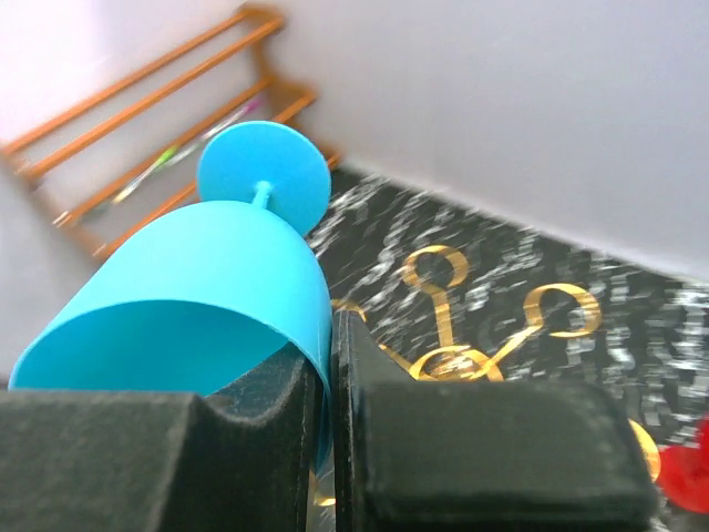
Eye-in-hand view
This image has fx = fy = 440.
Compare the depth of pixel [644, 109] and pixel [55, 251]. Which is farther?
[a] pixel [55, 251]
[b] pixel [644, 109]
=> a
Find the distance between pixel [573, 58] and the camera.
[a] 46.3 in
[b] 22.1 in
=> b
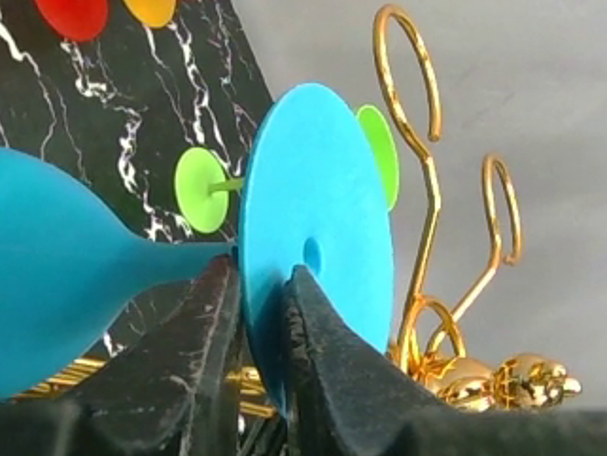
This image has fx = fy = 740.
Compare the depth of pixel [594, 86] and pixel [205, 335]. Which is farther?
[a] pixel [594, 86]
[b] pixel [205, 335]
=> a
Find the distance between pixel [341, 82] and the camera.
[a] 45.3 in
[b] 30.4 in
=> b
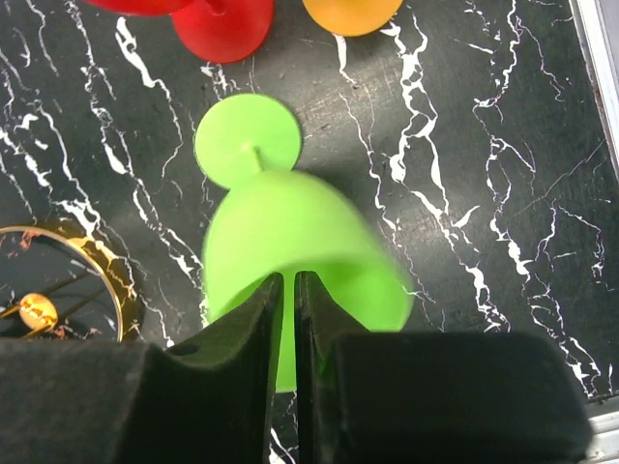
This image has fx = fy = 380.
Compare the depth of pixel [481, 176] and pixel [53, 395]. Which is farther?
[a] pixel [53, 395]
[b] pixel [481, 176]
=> b
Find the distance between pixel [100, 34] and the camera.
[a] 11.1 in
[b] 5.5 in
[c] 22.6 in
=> a
